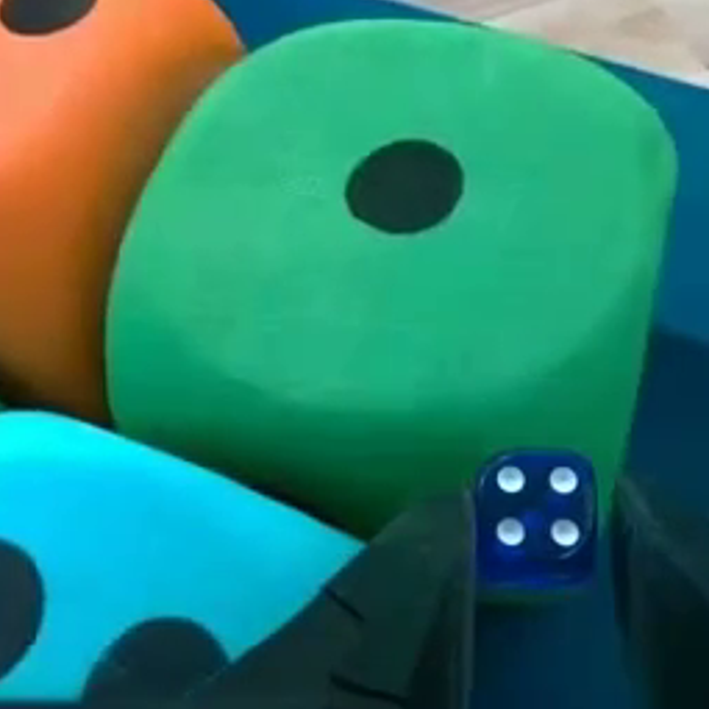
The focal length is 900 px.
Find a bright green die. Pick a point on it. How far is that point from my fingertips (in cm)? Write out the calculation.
Where the fingertips would meet: at (549, 509), depth ≈ 11.0 cm
Bright green die: at (393, 246), depth ≈ 12.8 cm
Forward = object depth − fingertip depth = 12.8 − 11.0 = 1.8 cm
Right of the fingertips ≈ -2.0 cm
Down from the fingertips ≈ -3.4 cm
Total distance = √(forward² + right² + down²) = √(1.8² + (-2.0)² + (-3.4)²) = 4.3 cm
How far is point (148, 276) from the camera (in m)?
0.129
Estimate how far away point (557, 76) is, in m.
0.143
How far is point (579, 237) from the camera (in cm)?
12.9
